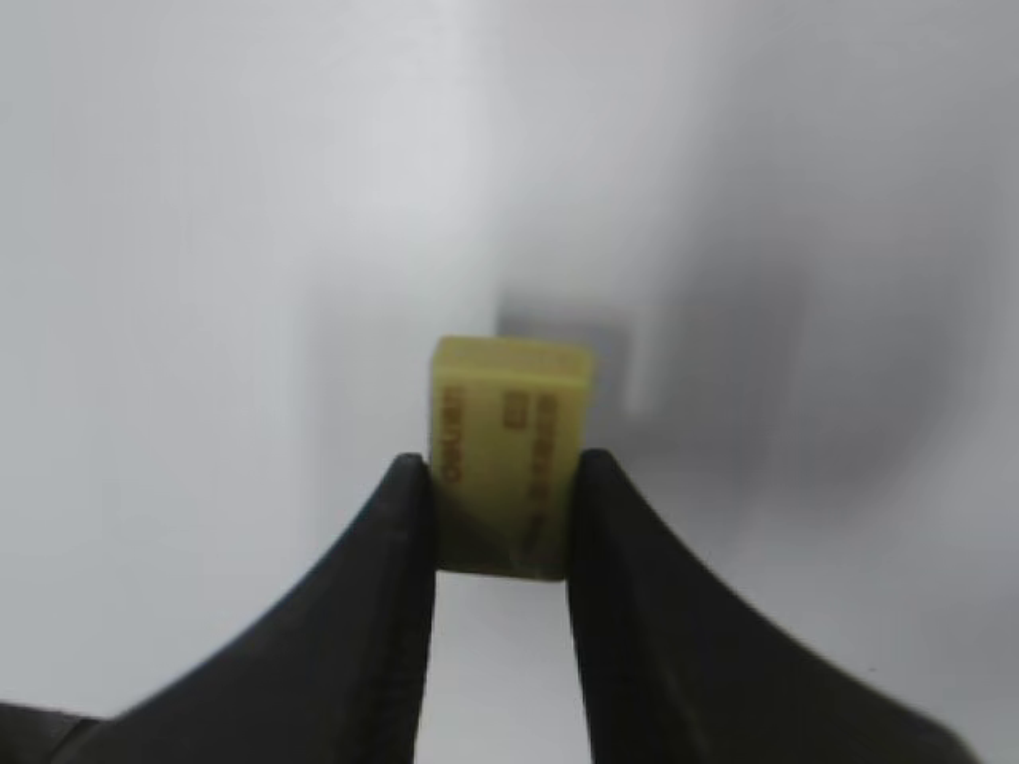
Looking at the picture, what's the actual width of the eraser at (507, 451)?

0.8 inches

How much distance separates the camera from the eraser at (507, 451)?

4.0 inches

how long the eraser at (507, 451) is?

1.3 inches

